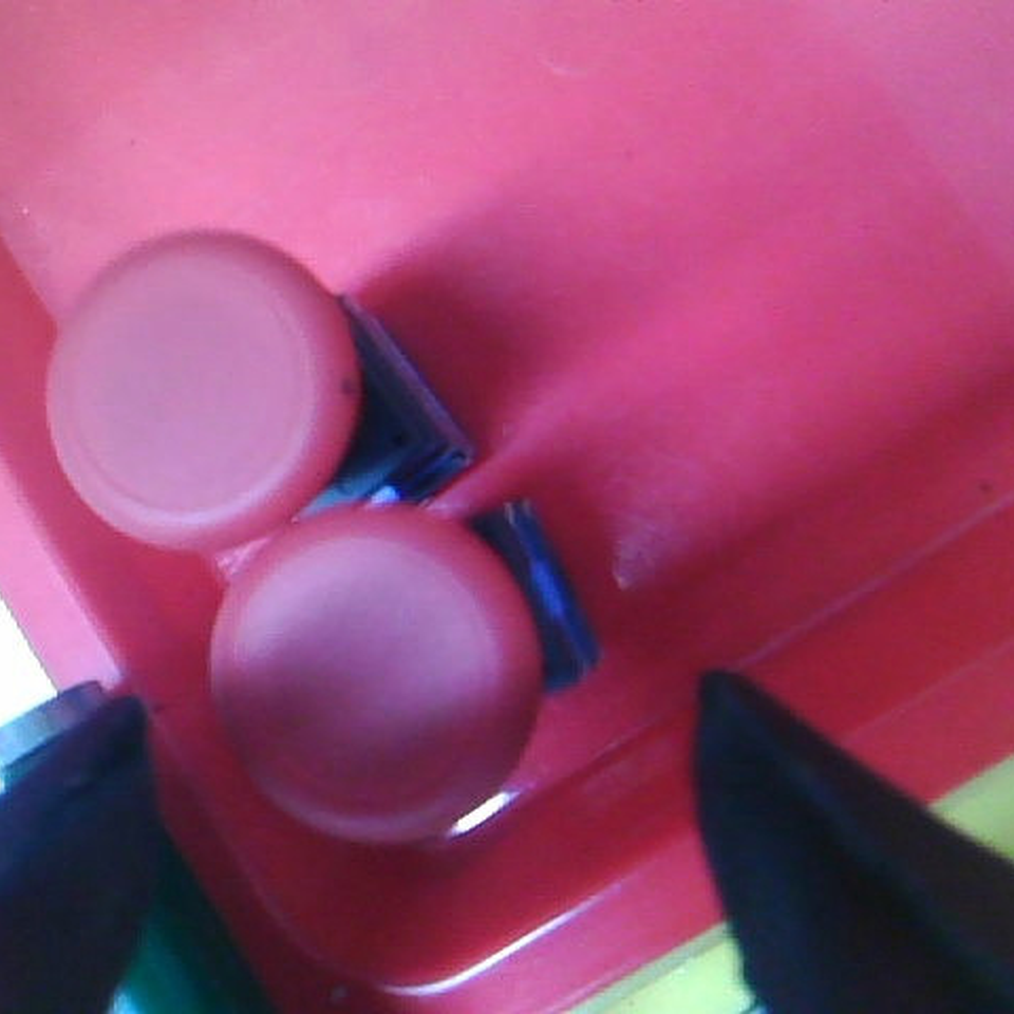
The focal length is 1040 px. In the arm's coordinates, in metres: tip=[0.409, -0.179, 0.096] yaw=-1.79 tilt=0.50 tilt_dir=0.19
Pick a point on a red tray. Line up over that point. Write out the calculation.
Red tray: at (736, 269)
Spot straight below the gripper: (438, 767)
Gap right in the image ≈ 0.040 m
Gap up in the image ≈ 0.073 m
Image right, in the arm's axes = (cos(yaw), sin(yaw)) = (cos(-1.79), sin(-1.79)) = (-0.217, -0.976)
Image up, in the arm's axes = (-sin(yaw), cos(yaw)) = (0.976, -0.217)
Move = gap right * image right + gap up * image up = 0.040 * (-0.217, -0.976) + 0.073 * (0.976, -0.217) = (0.063, -0.055) m
Goal = tip + move = (0.409, -0.179) + (0.063, -0.055) = (0.472, -0.234) m
Distance to move = sqrt(0.063^2 + (-0.055)^2) = 0.084 m
Lined up before moving (within 0.02 m)? 0.084 >= 0.02, so no
